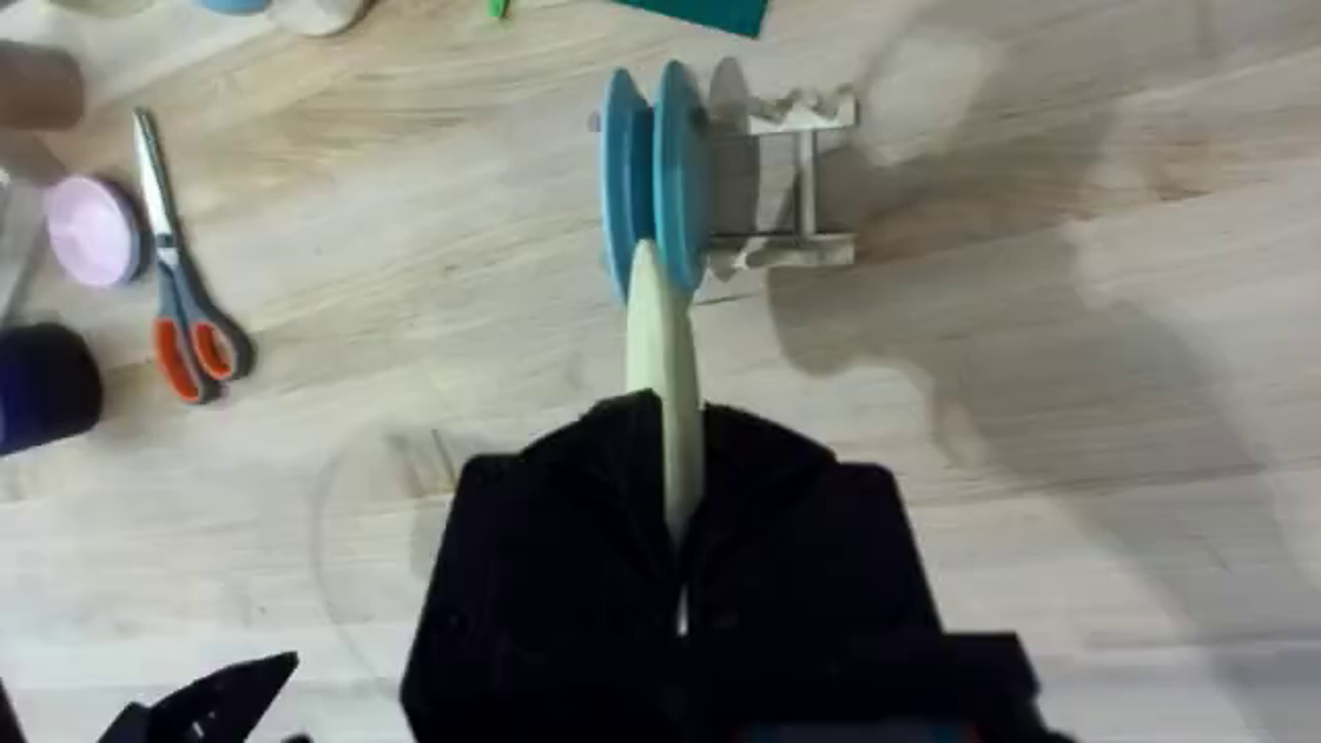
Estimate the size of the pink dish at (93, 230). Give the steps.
Actual size ~ 8.0 cm
Opposite edges: (80, 175), (114, 286)
Size in pixels = sqrt((114 - 80)**2 + (286 - 175)**2) = 116 px
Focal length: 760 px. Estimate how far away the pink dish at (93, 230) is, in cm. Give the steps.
Distance = focal length * actual size / size in pixels = 760 * 8.0 / 116 = 52.4 cm
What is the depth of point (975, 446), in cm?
39.9
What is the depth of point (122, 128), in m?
0.538
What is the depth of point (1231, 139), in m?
0.335
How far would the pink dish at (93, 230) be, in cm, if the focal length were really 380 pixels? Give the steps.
Distance = focal length * actual size / size in pixels = 380 * 8.0 / 116 = 26.2 cm
